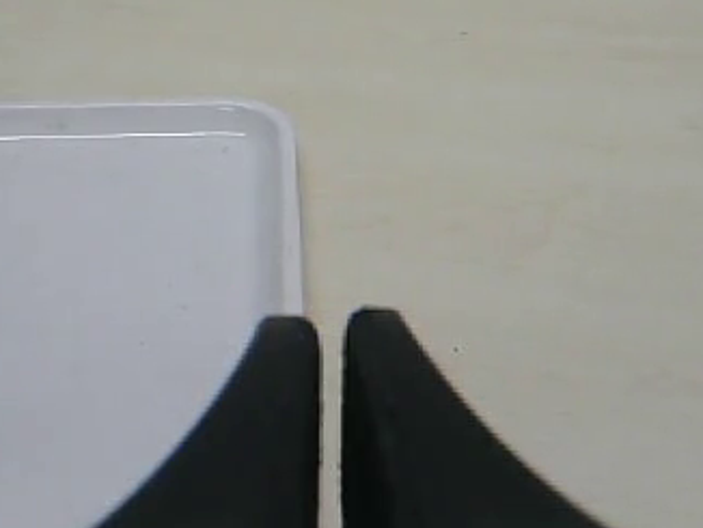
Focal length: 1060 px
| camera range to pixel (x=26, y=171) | 45.9 centimeters. |
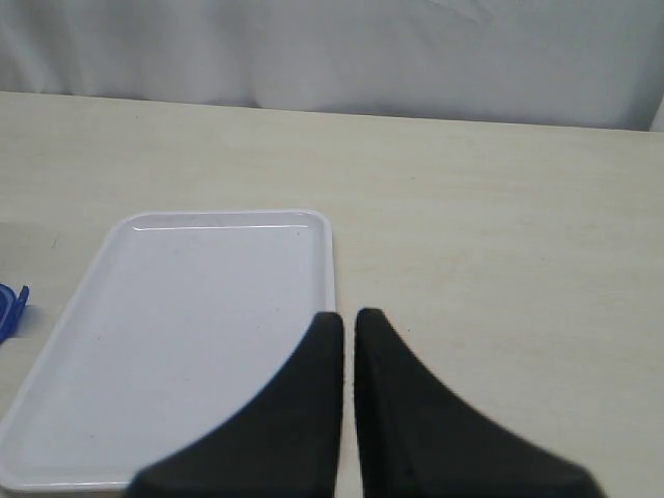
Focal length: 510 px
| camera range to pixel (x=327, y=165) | 59.3 centimeters. |
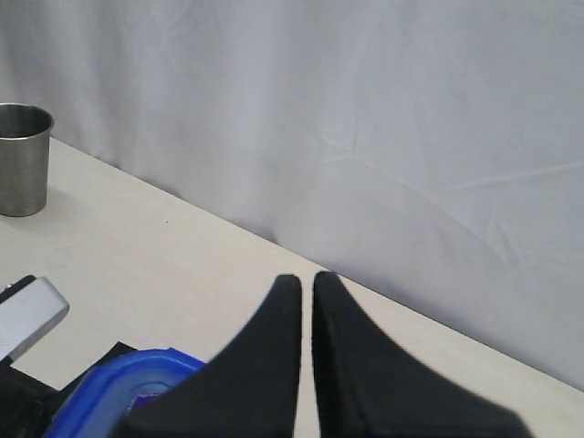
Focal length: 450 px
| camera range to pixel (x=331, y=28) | 51.7 centimeters. |
